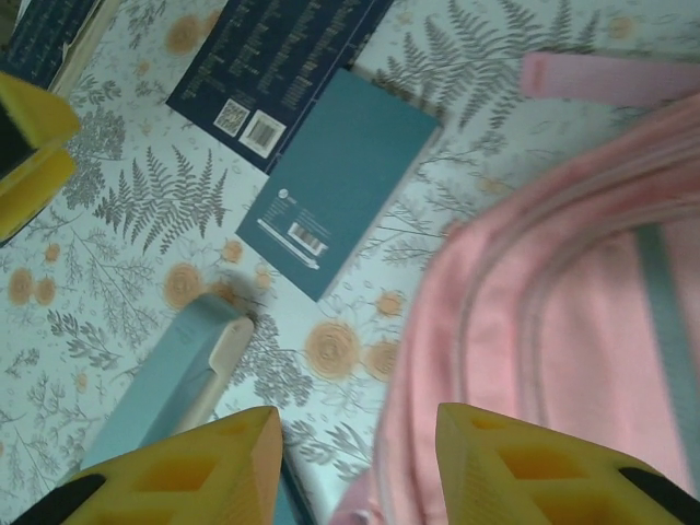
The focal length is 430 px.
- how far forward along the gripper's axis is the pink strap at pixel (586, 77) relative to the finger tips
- 21.8 cm
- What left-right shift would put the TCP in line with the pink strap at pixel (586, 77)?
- 14.7 cm to the right
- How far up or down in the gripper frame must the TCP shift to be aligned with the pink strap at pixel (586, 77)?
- 6.5 cm up
